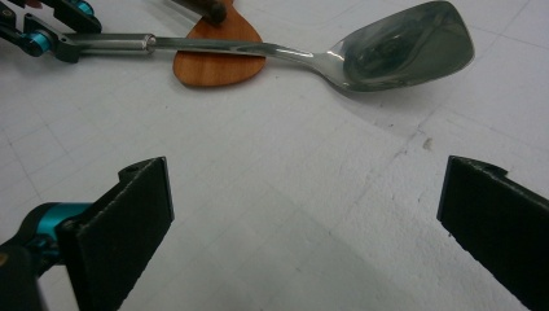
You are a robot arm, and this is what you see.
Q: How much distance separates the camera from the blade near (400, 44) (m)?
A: 0.176 metres.
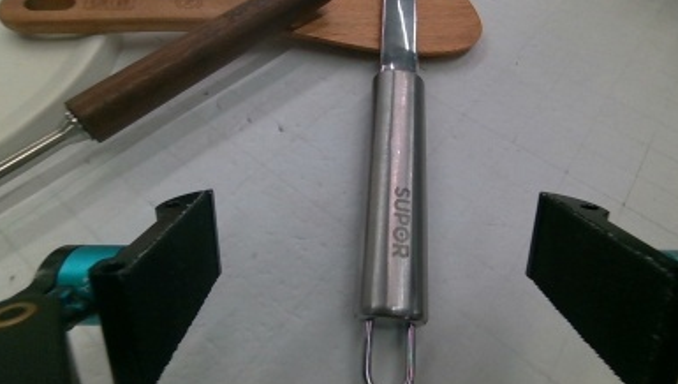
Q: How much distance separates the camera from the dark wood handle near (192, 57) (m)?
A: 0.145 metres.
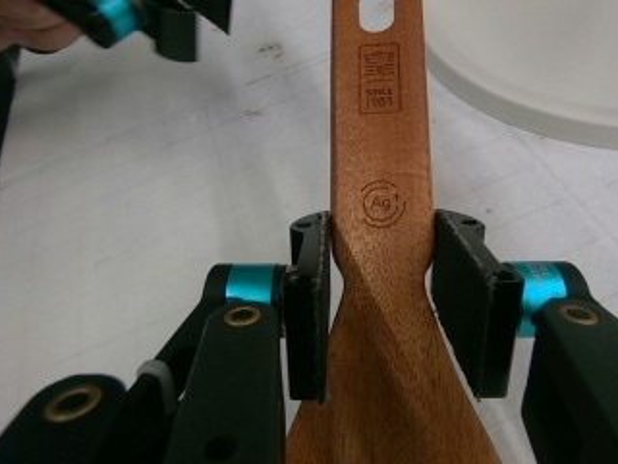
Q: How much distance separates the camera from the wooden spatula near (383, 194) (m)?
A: 0.088 metres.
